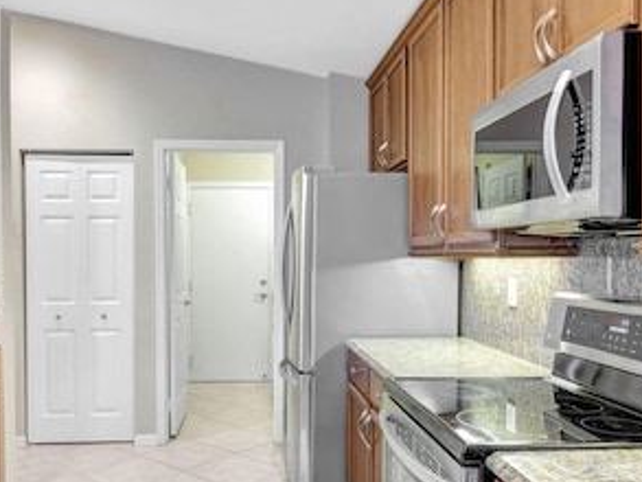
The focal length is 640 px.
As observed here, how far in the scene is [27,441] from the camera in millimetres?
4084

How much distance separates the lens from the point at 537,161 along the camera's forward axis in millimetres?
1680

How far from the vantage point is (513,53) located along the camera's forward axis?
76.2 inches

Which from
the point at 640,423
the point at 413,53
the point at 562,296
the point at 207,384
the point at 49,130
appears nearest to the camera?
the point at 640,423

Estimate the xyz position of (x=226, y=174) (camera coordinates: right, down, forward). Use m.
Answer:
(-0.92, -0.63, 6.06)

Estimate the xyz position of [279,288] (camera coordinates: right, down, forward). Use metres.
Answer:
(-0.25, 0.27, 3.55)

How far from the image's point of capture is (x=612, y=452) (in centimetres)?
136

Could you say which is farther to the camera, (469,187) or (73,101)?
(73,101)

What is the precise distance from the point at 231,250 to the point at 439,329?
3391 mm

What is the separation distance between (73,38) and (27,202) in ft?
3.66

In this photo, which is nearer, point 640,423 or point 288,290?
point 640,423

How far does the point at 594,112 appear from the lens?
1.41 metres

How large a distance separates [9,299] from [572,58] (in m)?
2.76

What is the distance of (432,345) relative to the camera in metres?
2.86

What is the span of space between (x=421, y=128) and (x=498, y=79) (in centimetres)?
81

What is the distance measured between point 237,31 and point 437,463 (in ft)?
9.34

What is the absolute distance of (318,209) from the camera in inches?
119

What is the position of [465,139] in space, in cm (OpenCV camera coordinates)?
(50, -36, 231)

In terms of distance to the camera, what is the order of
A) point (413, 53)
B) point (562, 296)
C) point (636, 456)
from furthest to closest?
point (413, 53), point (562, 296), point (636, 456)

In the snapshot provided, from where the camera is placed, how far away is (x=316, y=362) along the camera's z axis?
3.02 m

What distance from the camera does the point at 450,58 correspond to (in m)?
2.46

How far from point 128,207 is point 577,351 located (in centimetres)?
308

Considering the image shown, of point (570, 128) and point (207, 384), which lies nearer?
point (570, 128)
